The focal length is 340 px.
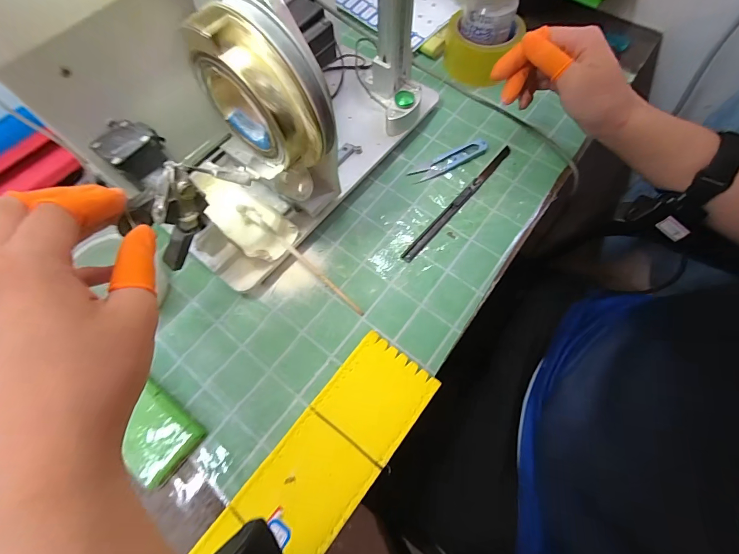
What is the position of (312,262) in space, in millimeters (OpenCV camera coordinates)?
(-62, -16, 366)

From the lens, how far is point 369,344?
0.32m

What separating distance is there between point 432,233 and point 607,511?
0.27 metres

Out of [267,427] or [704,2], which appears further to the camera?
[704,2]

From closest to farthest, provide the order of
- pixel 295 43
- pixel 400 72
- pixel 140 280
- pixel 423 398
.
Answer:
pixel 140 280
pixel 295 43
pixel 423 398
pixel 400 72

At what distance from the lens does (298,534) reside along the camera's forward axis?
26.0 centimetres

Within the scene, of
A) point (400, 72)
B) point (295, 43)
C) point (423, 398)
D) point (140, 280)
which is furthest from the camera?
point (400, 72)

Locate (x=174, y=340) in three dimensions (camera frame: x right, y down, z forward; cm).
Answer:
(-19.4, 6.3, 33.5)

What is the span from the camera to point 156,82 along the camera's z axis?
0.32 meters

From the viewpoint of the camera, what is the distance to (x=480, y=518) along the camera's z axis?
34.7cm

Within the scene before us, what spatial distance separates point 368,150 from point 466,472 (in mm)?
386

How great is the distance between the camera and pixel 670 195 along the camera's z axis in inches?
13.85

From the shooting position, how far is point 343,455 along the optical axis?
0.923 ft

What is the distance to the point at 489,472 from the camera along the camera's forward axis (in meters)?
0.37

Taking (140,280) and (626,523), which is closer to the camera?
(140,280)

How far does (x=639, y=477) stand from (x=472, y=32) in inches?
19.36

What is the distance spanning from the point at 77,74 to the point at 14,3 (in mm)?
106

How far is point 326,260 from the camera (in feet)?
1.20

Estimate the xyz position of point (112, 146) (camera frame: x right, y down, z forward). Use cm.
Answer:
(-22.6, -11.5, 29.7)

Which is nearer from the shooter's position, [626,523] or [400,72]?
[626,523]

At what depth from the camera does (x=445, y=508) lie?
0.35 meters

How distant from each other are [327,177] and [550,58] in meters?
0.24

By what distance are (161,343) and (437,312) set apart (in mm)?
275
